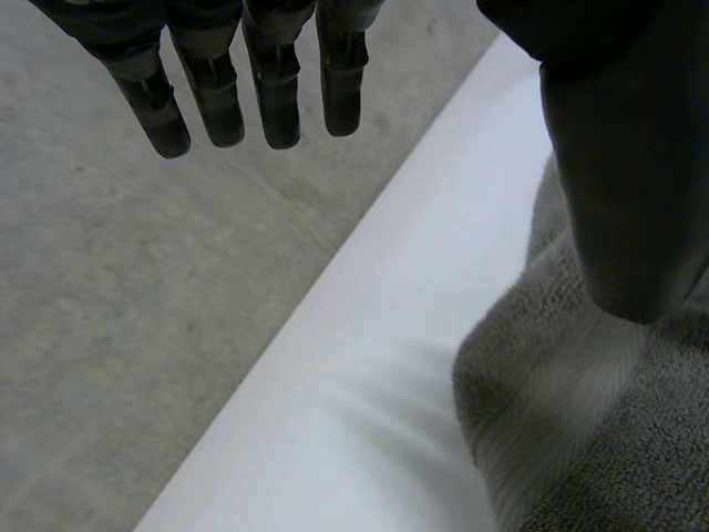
Farther one, point x=264, y=422 or point x=384, y=80? point x=384, y=80
Along the viewing direction, how far away is point x=222, y=208 in centimetres? Leave out the unit. 58.3
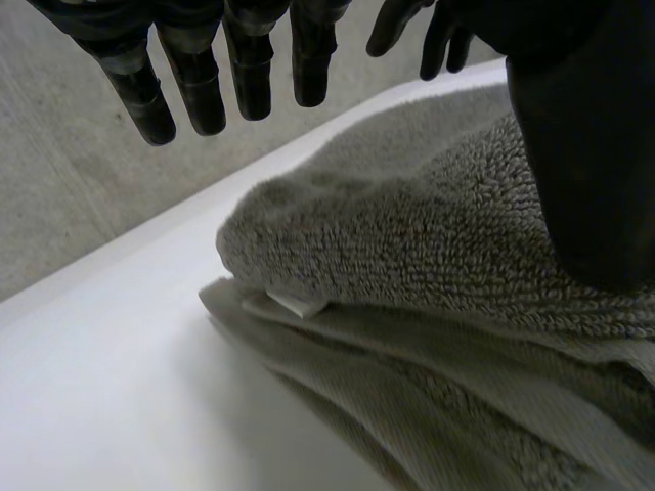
Farther one, point x=124, y=246 or point x=207, y=193? point x=207, y=193
Along the viewing direction, how far away is point x=160, y=211 in centimetres? Leave out the unit. 63.5
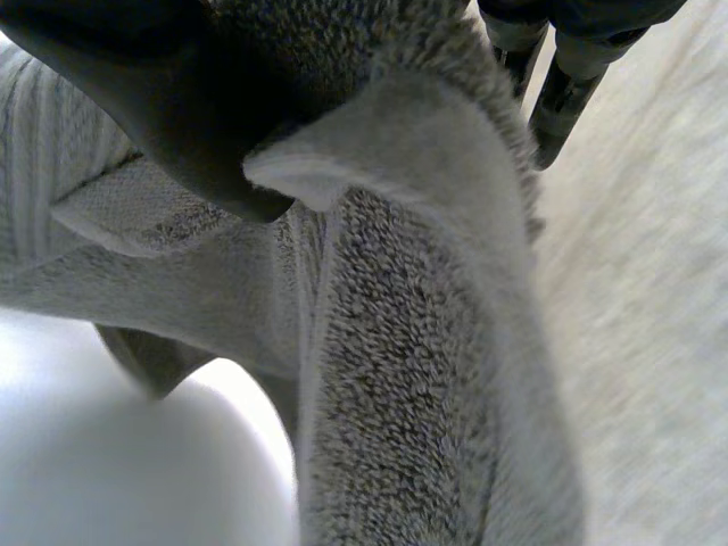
Farther one, point x=662, y=331 or point x=694, y=19? point x=694, y=19
Along the viewing direction, how far away is point x=626, y=477 in centimetres? Leave out the unit. 46.7
